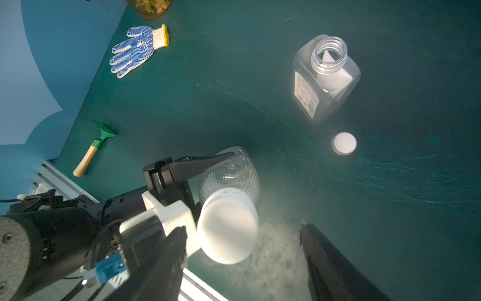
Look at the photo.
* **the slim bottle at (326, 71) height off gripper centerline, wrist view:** up 6.5 cm
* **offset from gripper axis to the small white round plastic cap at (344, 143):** right 19.0 cm and down 6.0 cm
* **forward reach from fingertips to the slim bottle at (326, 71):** 16.9 cm
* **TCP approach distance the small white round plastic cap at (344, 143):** 22.5 cm
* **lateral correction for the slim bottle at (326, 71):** right 10.3 cm
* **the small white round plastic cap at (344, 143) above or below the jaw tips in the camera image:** above
